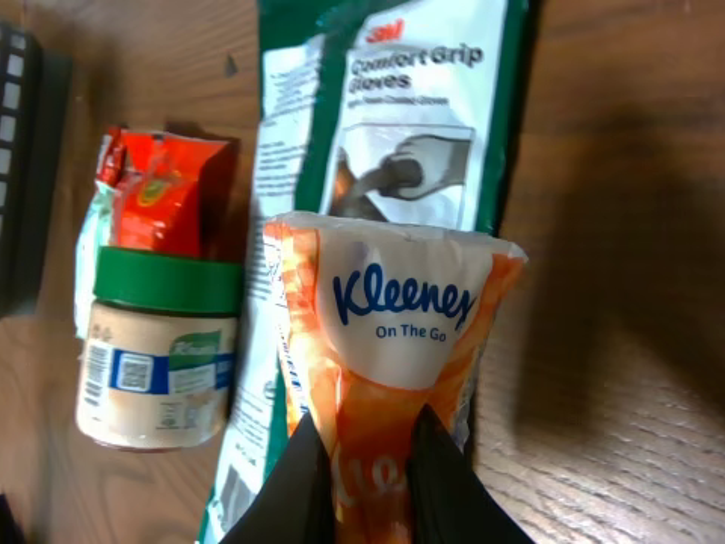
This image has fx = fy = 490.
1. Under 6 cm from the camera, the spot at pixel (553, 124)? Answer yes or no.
no
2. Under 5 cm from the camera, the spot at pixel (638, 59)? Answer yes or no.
no
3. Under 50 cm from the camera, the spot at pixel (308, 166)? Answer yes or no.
yes
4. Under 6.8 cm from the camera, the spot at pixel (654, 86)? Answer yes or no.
no
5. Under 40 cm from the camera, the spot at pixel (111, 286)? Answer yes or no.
yes
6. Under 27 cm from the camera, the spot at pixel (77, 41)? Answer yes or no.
no
